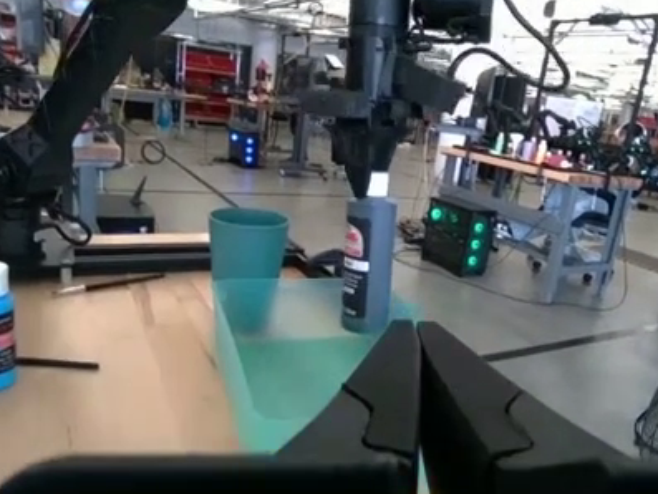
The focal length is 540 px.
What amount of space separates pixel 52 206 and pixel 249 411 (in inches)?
18.95

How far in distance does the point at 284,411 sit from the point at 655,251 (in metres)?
5.53

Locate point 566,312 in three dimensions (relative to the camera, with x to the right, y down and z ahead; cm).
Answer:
(146.9, 40.4, 321.6)

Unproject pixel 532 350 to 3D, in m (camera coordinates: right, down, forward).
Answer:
(1.026, 0.519, 2.622)

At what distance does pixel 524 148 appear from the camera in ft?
11.79

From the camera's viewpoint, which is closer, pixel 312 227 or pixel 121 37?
pixel 121 37

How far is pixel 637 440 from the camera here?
6.043 feet

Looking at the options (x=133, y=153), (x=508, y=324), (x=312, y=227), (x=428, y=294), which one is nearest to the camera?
(x=508, y=324)

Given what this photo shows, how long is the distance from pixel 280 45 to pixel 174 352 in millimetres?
5516

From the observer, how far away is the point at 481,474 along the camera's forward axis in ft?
0.21

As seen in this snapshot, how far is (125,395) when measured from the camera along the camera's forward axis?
45.7 centimetres

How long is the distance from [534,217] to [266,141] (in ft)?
11.00

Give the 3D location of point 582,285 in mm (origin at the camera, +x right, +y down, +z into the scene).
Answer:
(1841, 281, 3760)

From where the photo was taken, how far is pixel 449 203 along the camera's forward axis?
3829 mm

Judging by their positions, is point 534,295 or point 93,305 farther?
point 534,295

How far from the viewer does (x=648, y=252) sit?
16.095 ft

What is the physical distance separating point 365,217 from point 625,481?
488 mm

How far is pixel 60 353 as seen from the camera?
20.08 inches

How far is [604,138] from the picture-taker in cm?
358.5

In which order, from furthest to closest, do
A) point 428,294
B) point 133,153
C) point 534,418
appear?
point 133,153 → point 428,294 → point 534,418

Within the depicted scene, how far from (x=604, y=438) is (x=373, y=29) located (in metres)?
1.97

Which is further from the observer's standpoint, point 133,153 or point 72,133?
point 133,153

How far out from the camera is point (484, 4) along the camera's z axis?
0.45 m
